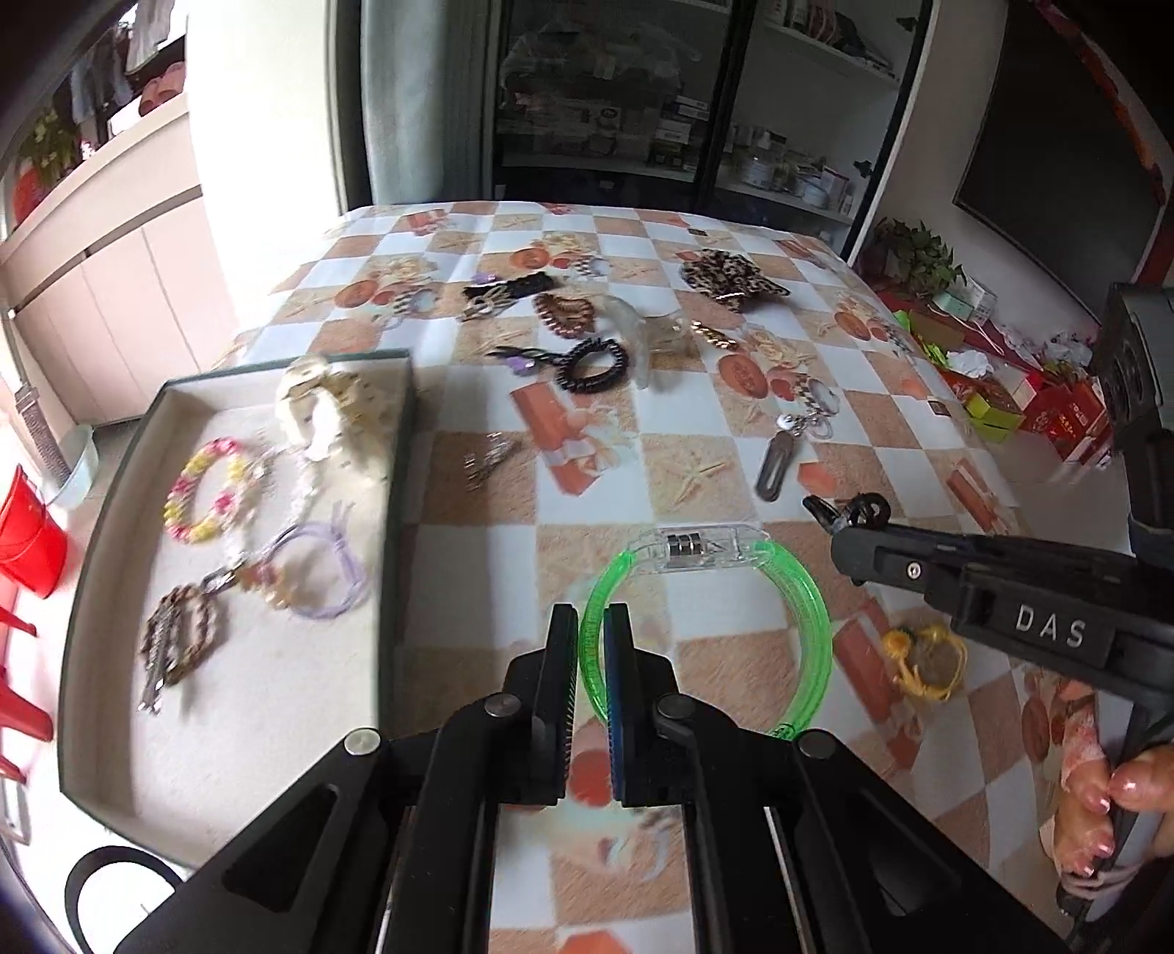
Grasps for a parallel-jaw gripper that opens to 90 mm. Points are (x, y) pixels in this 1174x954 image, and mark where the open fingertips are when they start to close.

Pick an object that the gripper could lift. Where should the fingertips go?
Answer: [[525, 305], [600, 337]]

